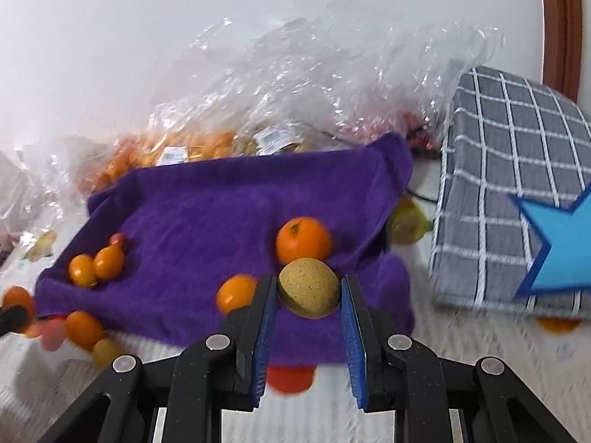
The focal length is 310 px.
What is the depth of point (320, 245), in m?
0.230
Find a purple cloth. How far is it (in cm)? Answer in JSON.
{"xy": [200, 224], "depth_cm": 31.7}
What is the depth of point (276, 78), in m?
0.397
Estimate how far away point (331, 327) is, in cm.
16.6
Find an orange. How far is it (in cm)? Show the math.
Position in the image: (303, 236)
Opposite edges: (276, 242), (330, 237)
Size in pixels = sqrt((330 - 276)^2 + (242 - 237)^2) = 54 px
True size ≈ 4.2 cm
Depth = focal length * true size / size in pixels = 310 * 4.2 / 54 = 24.1 cm
